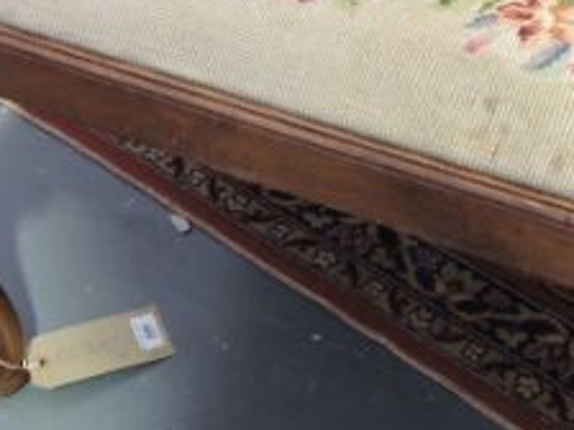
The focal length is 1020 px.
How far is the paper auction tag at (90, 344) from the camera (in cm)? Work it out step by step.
Edges: (25, 368), (166, 330)
Actual size ≈ 15.2 cm
Size in pixels = √((166 − 25)² + (368 − 330)²) = 146 px
Distance from the camera = focal length × actual size ÷ size in pixels = 1020 × 15.2 ÷ 146 = 106.2 cm
